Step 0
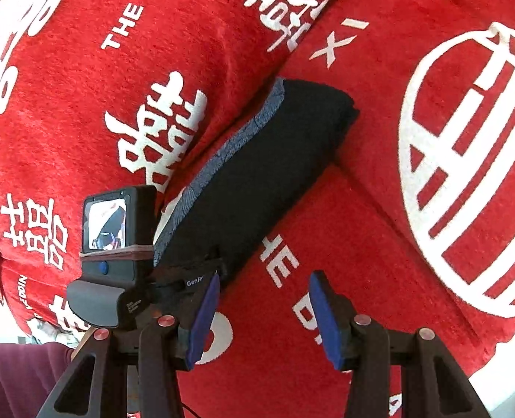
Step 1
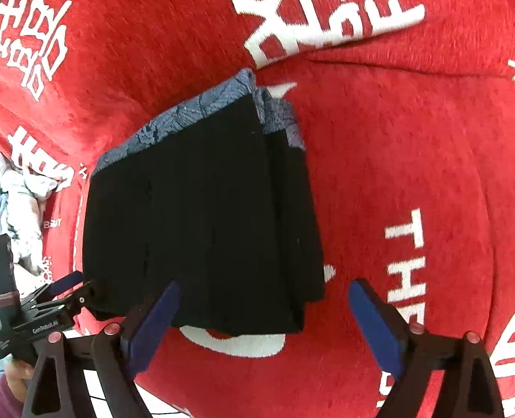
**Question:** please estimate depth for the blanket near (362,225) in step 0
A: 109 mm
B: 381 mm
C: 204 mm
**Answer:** C

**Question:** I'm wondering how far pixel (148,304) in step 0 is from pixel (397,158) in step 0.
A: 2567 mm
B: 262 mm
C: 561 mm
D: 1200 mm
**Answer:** B

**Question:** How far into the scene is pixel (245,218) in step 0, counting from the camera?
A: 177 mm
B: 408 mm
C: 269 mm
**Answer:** C

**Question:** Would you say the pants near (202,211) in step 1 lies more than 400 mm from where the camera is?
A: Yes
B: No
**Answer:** B

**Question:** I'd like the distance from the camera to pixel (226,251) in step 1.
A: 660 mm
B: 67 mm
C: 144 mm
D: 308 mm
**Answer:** C

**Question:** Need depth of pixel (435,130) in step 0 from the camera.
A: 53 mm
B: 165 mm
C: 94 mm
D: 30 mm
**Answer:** B

